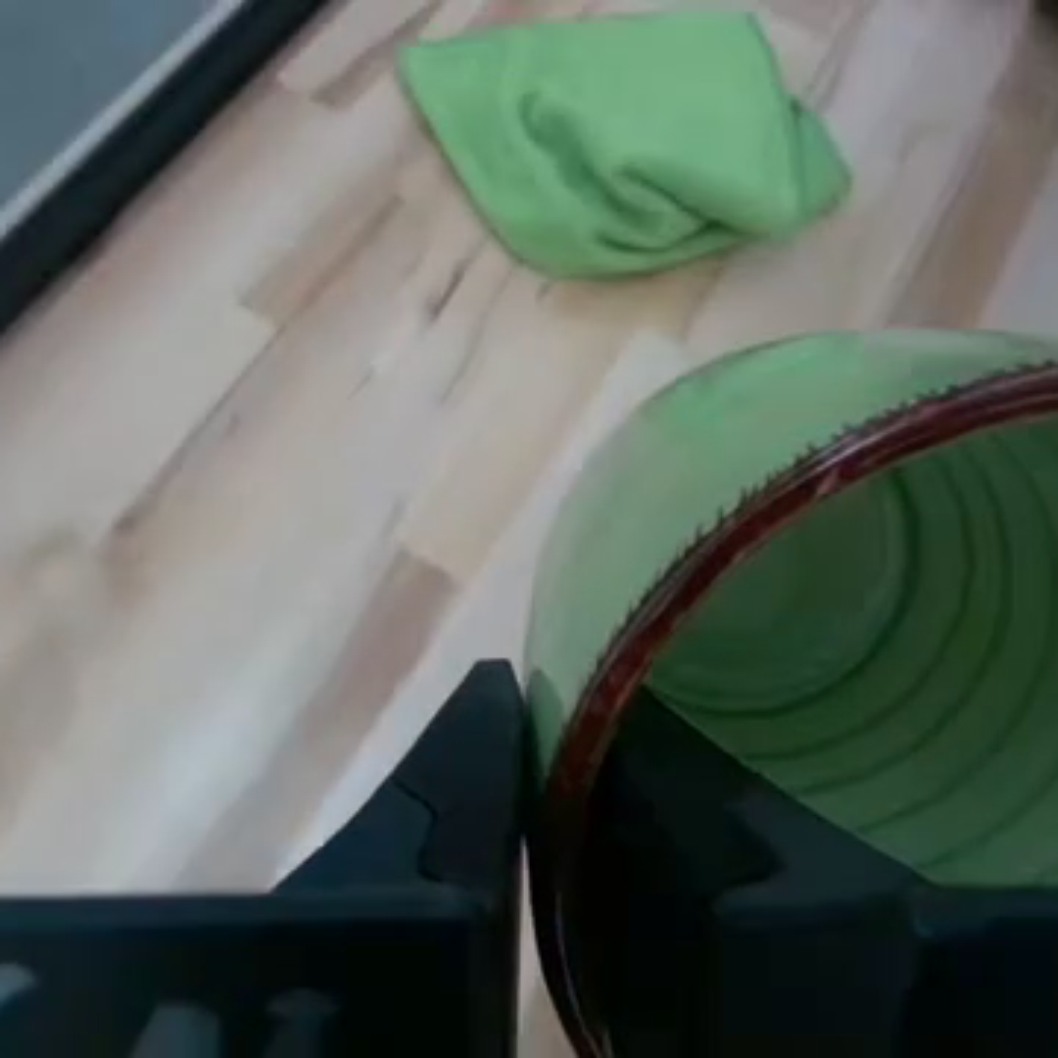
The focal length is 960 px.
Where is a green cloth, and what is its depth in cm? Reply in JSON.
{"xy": [639, 151], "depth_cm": 39.3}
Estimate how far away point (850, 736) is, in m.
0.142
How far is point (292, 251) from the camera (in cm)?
43.3
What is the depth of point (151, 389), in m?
0.403
